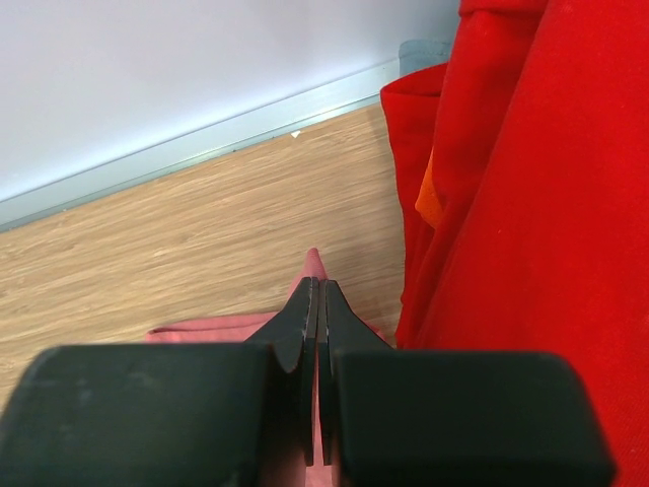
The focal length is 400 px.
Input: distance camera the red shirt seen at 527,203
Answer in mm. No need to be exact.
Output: 108mm from the camera.
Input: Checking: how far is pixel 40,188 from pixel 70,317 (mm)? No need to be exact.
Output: Estimated: 126mm.
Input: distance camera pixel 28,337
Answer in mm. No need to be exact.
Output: It's about 295mm away.
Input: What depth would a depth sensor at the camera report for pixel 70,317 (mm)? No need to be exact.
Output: 289mm from the camera.
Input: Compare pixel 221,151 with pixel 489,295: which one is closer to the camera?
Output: Looks like pixel 489,295.
